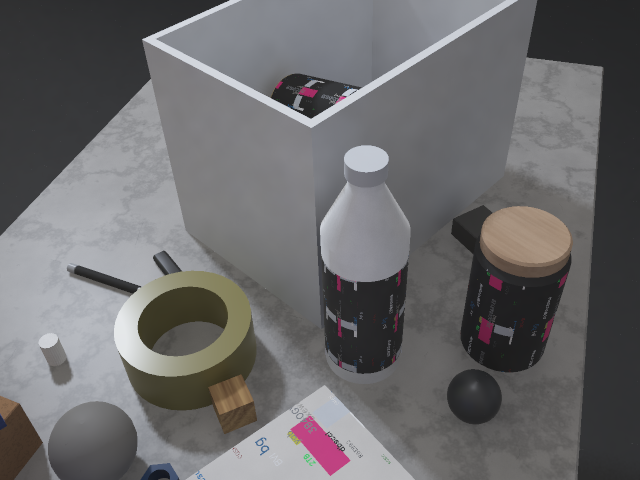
How far does the camera sit from the jar @ (515,287)? In meters, please.
0.510 meters
How far off is the spot at (293,305) from whoever took this picture? In meters, please.
0.643 meters
What is the depth value of the ball @ (92,443)? In meters, please.
0.485 meters
Need the farther of the spot at (521,30) and the spot at (516,197) from the camera.
the spot at (516,197)
